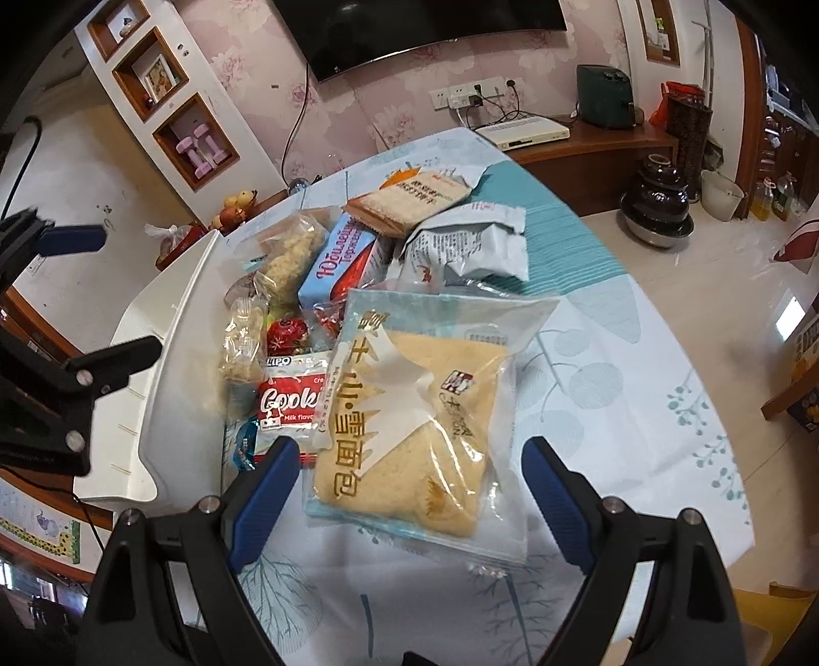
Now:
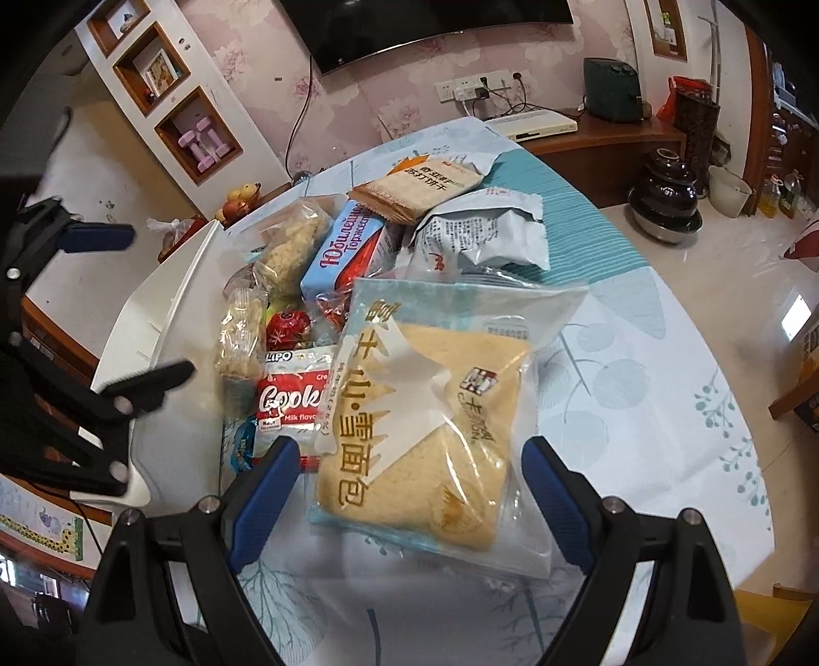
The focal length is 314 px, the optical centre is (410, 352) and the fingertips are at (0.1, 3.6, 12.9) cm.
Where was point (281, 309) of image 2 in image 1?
[280, 317]
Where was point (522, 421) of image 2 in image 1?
[499, 419]
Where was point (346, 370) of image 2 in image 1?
[341, 373]
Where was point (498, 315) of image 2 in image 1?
[478, 323]
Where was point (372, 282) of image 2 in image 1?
[364, 293]
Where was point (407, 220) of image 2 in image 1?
[398, 233]
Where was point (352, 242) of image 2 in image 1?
[346, 254]
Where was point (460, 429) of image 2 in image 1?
[443, 426]
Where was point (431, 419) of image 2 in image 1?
[416, 418]
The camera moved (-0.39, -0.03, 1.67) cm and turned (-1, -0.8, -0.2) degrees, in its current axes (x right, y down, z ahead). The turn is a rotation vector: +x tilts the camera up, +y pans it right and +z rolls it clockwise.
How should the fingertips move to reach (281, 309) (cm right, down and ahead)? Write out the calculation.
Match in image 1: (280, 317)
Lens distortion: small
Without the rotation = (280, 317) rotated by (1, 0.8, 0.2) degrees = (285, 311)
Shift in x = 285 - 281 = 4 px, too small to triangulate
Estimated depth: about 26.2 cm
Right of the camera: about -11.6 cm
Down from the camera: about -3.8 cm
Offset = (right, down, depth) - fingertips = (-11.6, -3.8, 26.2) - (0.1, 3.6, 12.9) = (-11.7, -7.4, 13.3) cm
Would the fingertips close on that exact spot? no
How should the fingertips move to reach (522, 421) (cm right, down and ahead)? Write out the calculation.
Match in image 1: (499, 419)
Lens distortion: too large to triangulate
Estimated depth: about 12.6 cm
Right of the camera: about 4.8 cm
Down from the camera: about 3.0 cm
Offset = (right, down, depth) - fingertips = (4.8, 3.0, 12.6) - (0.1, 3.6, 12.9) = (4.7, -0.6, -0.3) cm
Would the fingertips close on that exact spot? maybe
